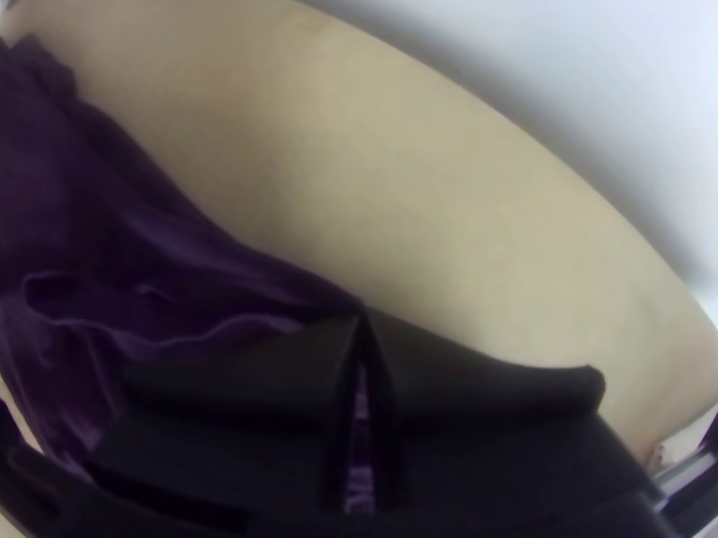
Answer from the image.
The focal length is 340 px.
1. What is the distance between the camera and the surface at 422,256? Measure in cm. Return JSON.
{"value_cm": 16.4}
2. which is deeper the t-shirt @ 96,229 or the surface at 470,62
Return JSON.
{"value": "surface at 470,62"}
3. Which is the more faraway one, the surface at 319,47 or the surface at 169,297? Return JSON.
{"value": "surface at 319,47"}
4. what is distance between the surface at 319,47 and the t-shirt @ 96,229
Measure in cm. Return JSON.
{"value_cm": 17.0}
